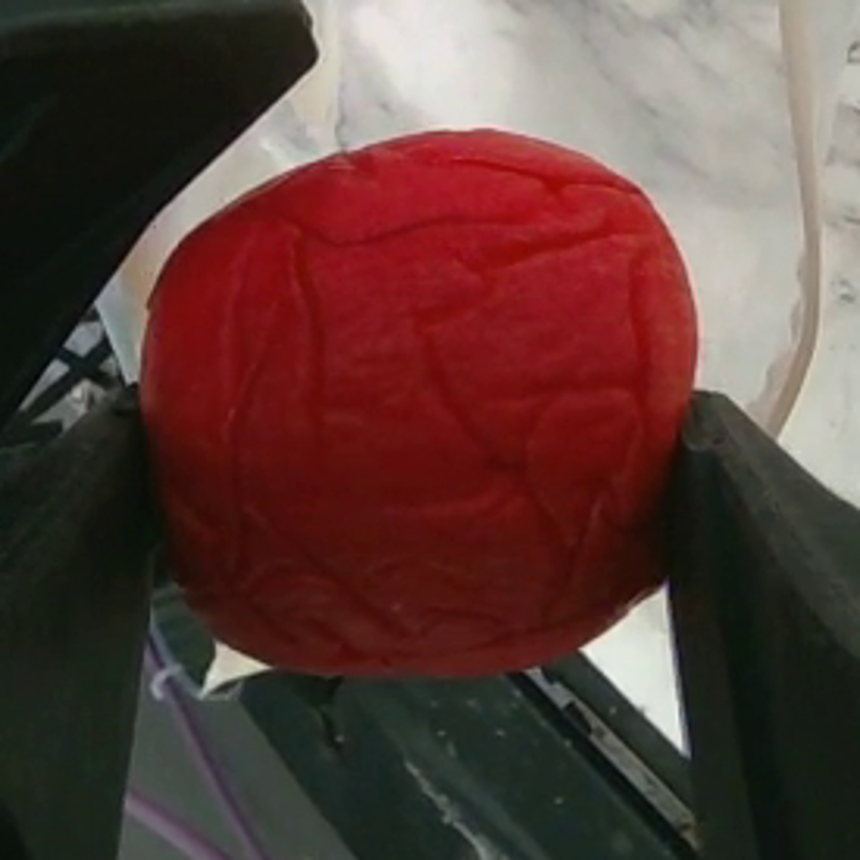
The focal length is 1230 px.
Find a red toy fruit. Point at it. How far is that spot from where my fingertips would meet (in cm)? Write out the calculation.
Where the fingertips would meet: pixel (439, 420), depth ≈ 14.9 cm
Red toy fruit: pixel (420, 358), depth ≈ 11.9 cm
Forward = object depth - fingertip depth = 11.9 - 14.9 = -3.0 cm
Right of the fingertips ≈ -0.1 cm
Down from the fingertips ≈ -1.0 cm
Total distance = √(forward² + right² + down²) = √((-3.0)² + (-0.1)² + (-1.0)²) = 3.2 cm
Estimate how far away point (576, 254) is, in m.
0.123
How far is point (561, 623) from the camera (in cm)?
12.6
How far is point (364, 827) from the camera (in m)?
0.474
